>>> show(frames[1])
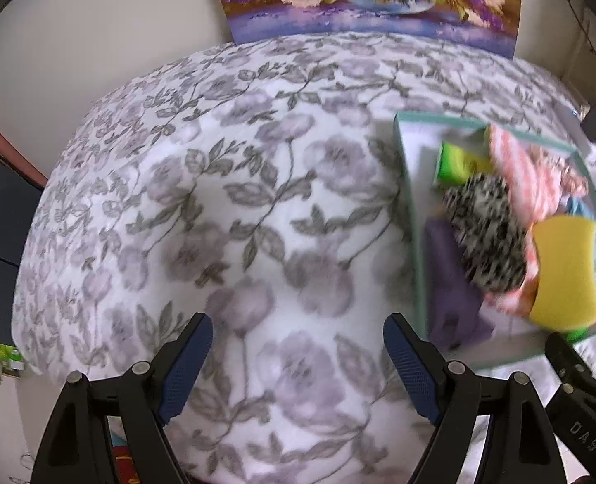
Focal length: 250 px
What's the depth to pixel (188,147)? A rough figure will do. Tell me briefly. The z-distance from the camera to pixel (188,147) is 28 centimeters.
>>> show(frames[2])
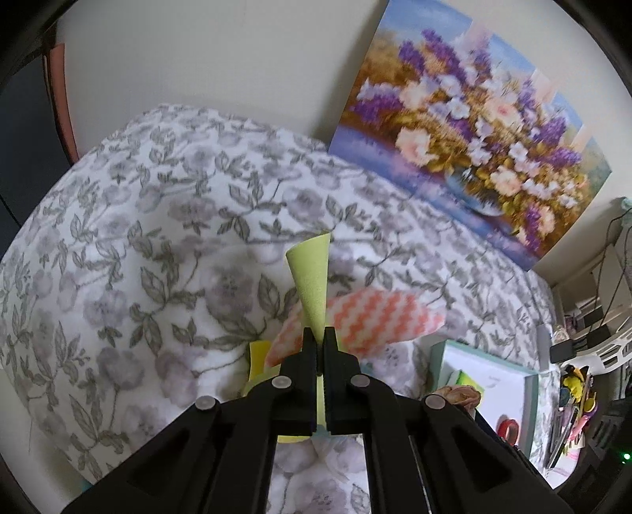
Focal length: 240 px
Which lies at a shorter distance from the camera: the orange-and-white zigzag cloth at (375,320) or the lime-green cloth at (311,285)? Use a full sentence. Of the orange-and-white zigzag cloth at (375,320) and the lime-green cloth at (311,285), nearest the camera position is the lime-green cloth.
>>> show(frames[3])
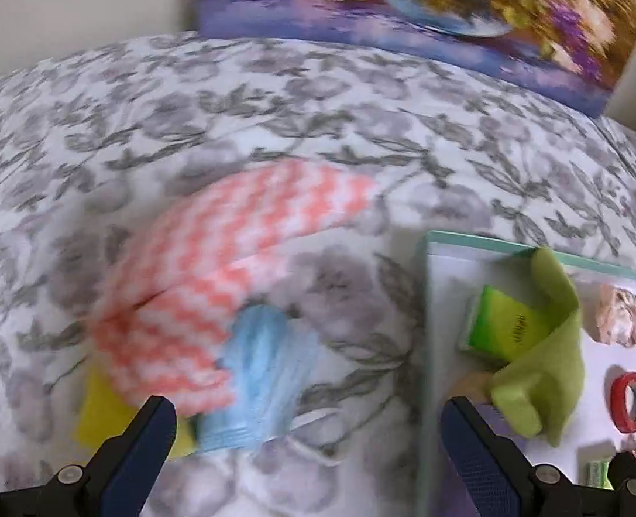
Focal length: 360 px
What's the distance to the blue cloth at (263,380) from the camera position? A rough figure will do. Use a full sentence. As far as I can tell, the blue cloth at (263,380) is 19 centimeters from the camera.
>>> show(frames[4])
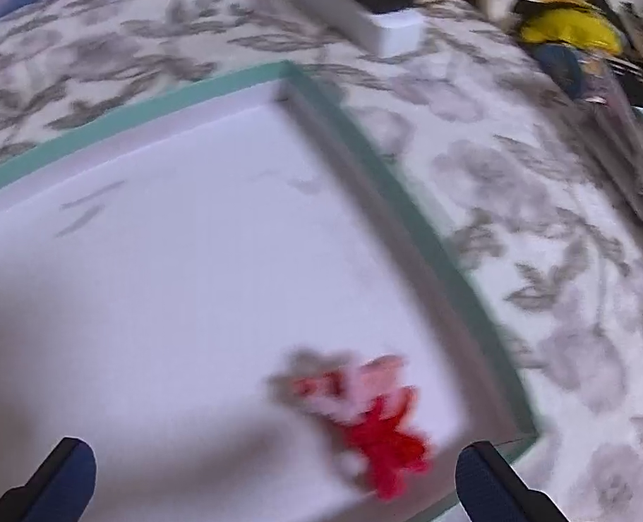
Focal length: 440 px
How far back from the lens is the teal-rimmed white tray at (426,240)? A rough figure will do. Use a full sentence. In this image, the depth of the teal-rimmed white tray at (426,240) is roughly 19 centimeters.
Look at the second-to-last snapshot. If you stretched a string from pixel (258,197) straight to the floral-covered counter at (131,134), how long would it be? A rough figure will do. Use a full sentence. As the crow flies, pixel (258,197) to the floral-covered counter at (131,134) is 21 centimeters.
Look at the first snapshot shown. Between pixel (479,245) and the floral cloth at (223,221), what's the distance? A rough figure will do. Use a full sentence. The distance from pixel (479,245) to the floral cloth at (223,221) is 21 centimeters.
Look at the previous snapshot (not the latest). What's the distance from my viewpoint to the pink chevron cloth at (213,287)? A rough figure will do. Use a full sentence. The pink chevron cloth at (213,287) lies at roughly 19 centimeters from the camera.
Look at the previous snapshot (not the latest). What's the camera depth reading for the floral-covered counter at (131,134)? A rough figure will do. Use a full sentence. In camera coordinates, the floral-covered counter at (131,134) has a depth of 31 centimeters.
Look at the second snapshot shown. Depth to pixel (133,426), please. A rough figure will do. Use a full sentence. Relative to the camera, pixel (133,426) sits at a depth of 16 centimeters.
